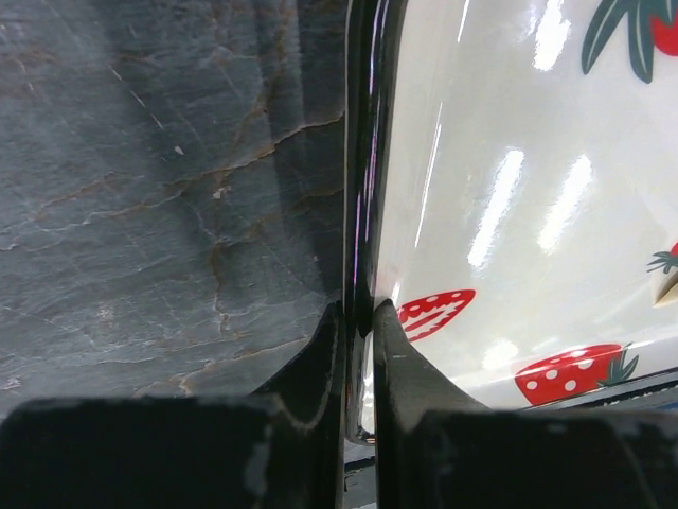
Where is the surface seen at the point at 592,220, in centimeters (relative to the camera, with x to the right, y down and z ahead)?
(8.6, -1.2, 14.9)

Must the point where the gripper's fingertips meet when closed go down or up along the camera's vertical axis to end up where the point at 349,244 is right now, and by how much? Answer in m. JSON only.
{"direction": "up", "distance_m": 0.022}

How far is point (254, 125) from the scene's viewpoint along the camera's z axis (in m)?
0.097

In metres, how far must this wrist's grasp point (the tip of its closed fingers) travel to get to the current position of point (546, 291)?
0.083

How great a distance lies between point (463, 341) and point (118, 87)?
0.166 metres

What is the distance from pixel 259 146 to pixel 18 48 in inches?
1.69

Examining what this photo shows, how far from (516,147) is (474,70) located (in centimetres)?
2.9

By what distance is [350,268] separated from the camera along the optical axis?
136 millimetres

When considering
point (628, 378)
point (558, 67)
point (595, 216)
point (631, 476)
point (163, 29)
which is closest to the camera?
point (631, 476)

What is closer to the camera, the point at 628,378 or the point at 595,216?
the point at 595,216

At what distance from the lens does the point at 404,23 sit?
0.283 ft

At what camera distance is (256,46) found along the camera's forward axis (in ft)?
0.276

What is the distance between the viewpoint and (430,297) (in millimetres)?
165

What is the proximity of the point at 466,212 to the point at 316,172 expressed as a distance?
49 mm

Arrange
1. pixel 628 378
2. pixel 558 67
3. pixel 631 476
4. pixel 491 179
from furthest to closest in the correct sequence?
pixel 628 378, pixel 491 179, pixel 558 67, pixel 631 476

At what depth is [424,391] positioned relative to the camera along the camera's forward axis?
7.9 cm

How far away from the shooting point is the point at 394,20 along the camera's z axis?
8.6 centimetres

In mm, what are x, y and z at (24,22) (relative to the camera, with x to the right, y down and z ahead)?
(-49, -36, 74)

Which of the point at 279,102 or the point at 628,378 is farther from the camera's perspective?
the point at 628,378

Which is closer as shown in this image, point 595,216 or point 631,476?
point 631,476

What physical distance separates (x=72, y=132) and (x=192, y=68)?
2.7 centimetres

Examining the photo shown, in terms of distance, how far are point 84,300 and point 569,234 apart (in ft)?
0.497

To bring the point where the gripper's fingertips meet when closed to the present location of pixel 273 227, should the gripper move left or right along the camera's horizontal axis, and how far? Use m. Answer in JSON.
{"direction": "left", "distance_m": 0.024}

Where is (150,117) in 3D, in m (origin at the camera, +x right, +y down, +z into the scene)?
(-0.036, -0.026, 0.091)

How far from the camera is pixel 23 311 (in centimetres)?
12.6

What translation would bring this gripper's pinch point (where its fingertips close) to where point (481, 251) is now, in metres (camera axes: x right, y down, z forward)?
(0.040, -0.020, 0.001)

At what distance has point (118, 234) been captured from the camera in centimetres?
11.2
